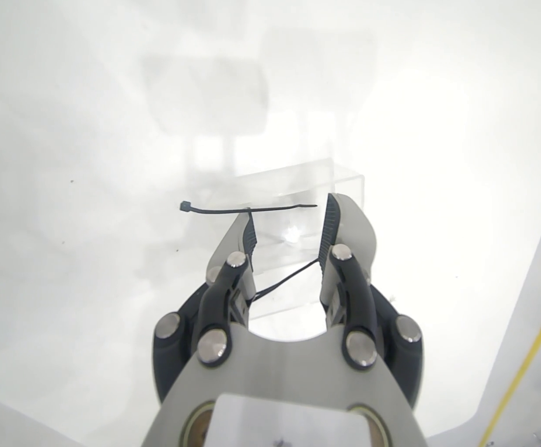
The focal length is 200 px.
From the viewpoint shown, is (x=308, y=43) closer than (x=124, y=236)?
Yes

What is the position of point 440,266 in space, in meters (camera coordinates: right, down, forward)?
(0.190, 0.047, 0.203)

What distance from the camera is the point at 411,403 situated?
0.181 feet

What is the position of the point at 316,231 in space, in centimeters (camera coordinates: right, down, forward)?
(4.2, 0.6, 16.9)

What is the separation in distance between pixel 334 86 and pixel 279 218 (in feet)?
0.335

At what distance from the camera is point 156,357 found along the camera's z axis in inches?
2.79

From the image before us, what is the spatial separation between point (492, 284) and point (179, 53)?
391 mm

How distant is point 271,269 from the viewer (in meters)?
0.184

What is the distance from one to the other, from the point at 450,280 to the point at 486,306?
0.094 meters

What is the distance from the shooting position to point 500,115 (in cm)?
13.4

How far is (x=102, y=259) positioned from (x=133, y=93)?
0.404ft

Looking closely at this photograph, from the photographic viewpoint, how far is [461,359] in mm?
290

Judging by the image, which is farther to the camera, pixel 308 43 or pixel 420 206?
pixel 420 206

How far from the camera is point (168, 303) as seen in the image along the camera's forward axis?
0.626ft

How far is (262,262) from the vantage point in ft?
0.586

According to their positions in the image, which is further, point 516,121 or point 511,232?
point 511,232

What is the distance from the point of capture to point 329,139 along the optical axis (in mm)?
134

